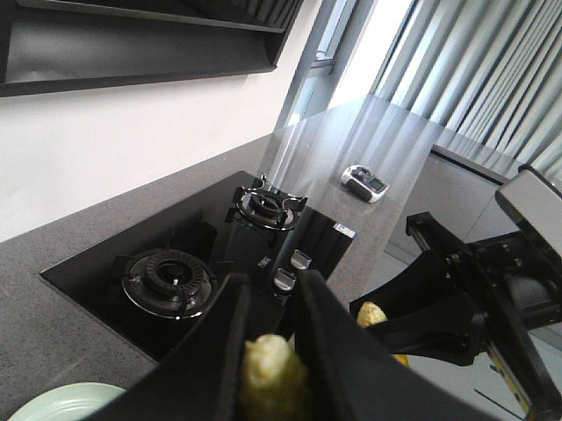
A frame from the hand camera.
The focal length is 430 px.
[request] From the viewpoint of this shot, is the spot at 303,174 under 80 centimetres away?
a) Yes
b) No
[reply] b
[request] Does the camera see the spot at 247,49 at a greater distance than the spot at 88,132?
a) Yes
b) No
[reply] a
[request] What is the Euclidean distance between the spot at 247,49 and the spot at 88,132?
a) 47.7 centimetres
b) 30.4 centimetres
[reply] a
